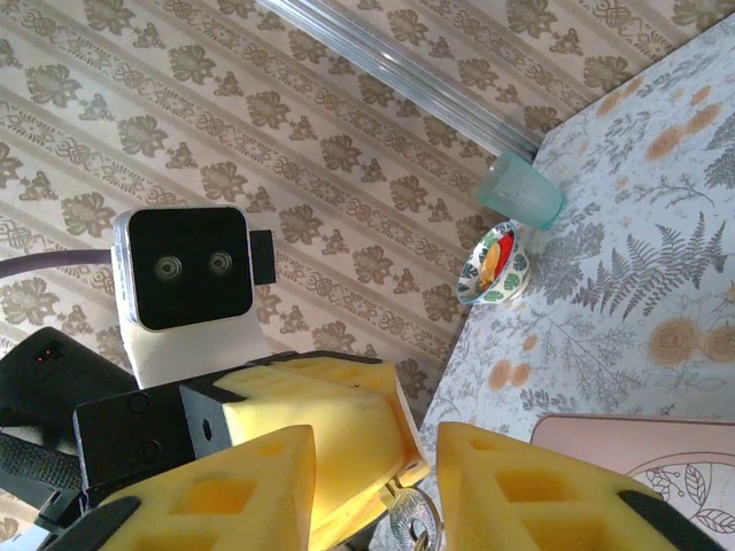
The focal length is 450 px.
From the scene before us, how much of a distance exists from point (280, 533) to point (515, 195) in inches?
21.98

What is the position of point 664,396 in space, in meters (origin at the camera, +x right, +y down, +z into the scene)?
(0.214, 0.089, 0.323)

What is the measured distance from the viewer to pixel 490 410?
51.1 cm

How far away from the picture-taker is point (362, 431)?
0.094 metres

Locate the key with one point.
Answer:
(414, 522)

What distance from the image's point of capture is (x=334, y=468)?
9.3 centimetres

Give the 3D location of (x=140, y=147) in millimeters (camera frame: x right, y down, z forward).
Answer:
(-347, -193, 671)

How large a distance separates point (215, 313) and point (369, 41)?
0.723 metres

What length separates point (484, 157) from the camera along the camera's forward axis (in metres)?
0.825

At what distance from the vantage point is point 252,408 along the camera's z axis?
0.330ft

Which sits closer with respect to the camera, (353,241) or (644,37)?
(644,37)

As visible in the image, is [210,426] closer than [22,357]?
Yes

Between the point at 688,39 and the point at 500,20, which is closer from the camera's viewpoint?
the point at 688,39

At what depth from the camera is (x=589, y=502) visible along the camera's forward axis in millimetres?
61

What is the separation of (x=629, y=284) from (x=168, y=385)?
0.405 m

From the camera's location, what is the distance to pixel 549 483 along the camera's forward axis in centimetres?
7.1

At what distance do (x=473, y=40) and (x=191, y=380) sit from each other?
693 millimetres

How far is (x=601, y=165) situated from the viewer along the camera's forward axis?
556 millimetres
